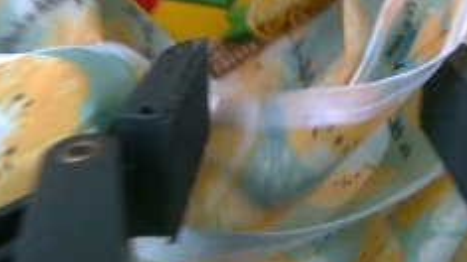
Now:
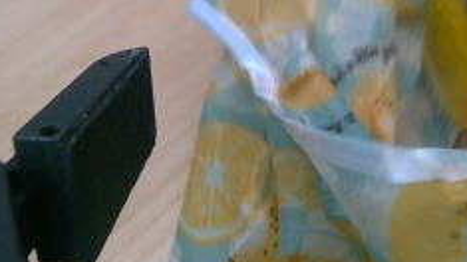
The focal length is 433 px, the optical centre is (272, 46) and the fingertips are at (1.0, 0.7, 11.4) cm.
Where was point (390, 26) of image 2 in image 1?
out of view
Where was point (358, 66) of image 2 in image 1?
[44, 15]
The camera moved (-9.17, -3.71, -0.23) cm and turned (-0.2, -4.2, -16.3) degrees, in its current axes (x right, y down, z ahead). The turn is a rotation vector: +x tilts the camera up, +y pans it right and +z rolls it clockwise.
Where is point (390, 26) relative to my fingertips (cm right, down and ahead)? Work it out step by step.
Same point in image 1: out of view, so can't triangulate
Depth by eye ≈ 16.2 cm
Right of the camera = (x - centre x) × depth / focal length = (390 - 272) × 16.2 / 433 = 4.4 cm
Down from the camera = (y - centre y) × depth / focal length = (26 - 46) × 16.2 / 433 = -0.7 cm
Offset = (right, down, depth) - fingertips = (4.4, -0.7, 16.2) - (1.0, 0.7, 11.4) = (3.4, -1.4, 4.8) cm
Would closing now pinch that exact spot? no
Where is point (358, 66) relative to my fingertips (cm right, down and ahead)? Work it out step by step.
Same point in image 1: (44, 15)
Lens distortion: small
With the camera's turn undone = (44, 15) rotated by (0.2, 4.2, 16.3) degrees = (100, -42)
Parallax in x = 100 - 358 = -258 px
Pixels from centre = 100 - 272 = -172 px
Depth = (focal length × move right - pixels from centre × move ahead) / parallax = (433 × (-9.17) - (-172) × (-0.23)) / (-258) = (-3970.61 - 39.56) / (-258) = -4010.17 / (-258) = 15.5 cm
Right of the camera = (x - centre x) × depth / focal length = (358 - 272) × 15.5 / 433 = 3.1 cm
Down from the camera = (y - centre y) × depth / focal length = (66 - 46) × 15.5 / 433 = 0.7 cm
Offset = (right, down, depth) - fingertips = (3.1, 0.7, 15.5) - (1.0, 0.7, 11.4) = (2.1, 0.0, 4.1) cm
Would closing now pinch that exact spot? no
